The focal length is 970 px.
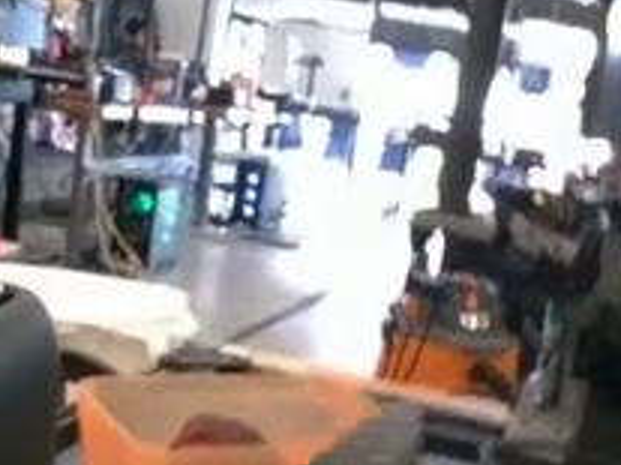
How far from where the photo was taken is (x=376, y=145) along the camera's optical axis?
5.367 meters

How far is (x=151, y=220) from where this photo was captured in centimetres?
497.1

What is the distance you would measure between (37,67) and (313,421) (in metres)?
3.814

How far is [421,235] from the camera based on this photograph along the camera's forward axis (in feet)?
3.839

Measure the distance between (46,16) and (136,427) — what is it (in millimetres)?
4044

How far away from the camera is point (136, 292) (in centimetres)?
210.7

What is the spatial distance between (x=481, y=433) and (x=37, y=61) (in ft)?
12.502

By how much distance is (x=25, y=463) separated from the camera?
13.33 inches

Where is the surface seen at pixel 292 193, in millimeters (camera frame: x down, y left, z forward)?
(-208, 77, 5485)

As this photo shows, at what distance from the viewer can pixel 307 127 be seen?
544.5 cm

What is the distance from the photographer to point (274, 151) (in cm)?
548.2

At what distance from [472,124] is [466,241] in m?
0.146

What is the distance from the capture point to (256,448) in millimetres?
542

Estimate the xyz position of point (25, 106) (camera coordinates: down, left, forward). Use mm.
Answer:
(-526, 1184, 4399)

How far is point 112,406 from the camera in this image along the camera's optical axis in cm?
60.8

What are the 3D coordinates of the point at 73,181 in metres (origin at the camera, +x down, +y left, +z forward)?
(-0.220, 1.040, 4.610)

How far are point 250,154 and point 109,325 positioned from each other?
3637mm
